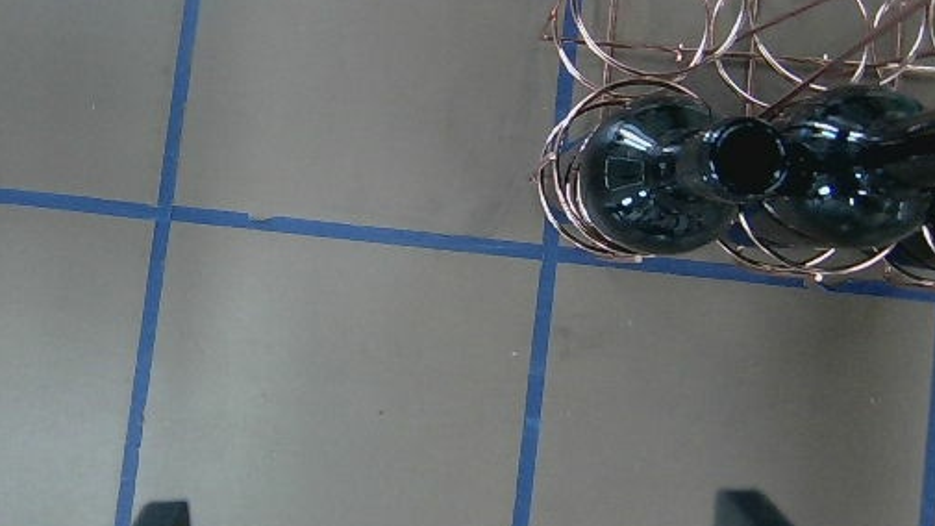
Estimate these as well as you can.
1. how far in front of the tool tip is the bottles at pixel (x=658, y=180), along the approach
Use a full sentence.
The forward offset of the bottles at pixel (x=658, y=180) from the gripper's fingertips along the gripper's axis is 7.6 inches.
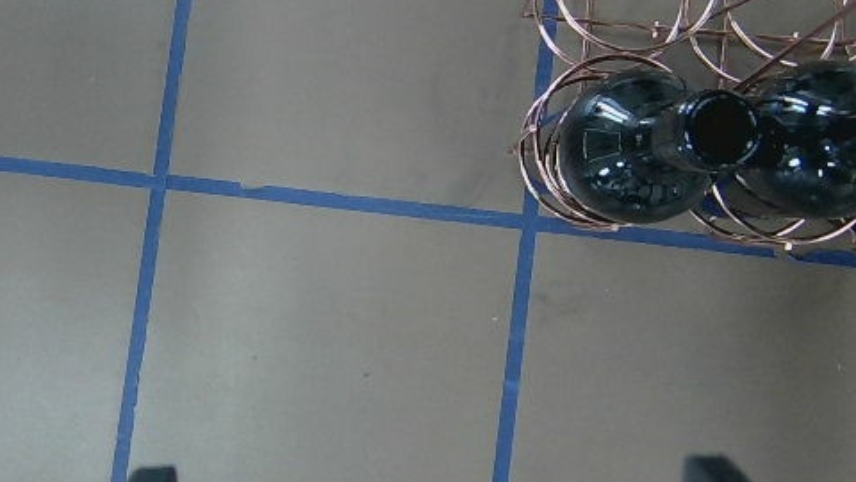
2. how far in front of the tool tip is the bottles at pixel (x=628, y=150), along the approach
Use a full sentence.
The forward offset of the bottles at pixel (x=628, y=150) from the gripper's fingertips along the gripper's axis is 7.8 inches.
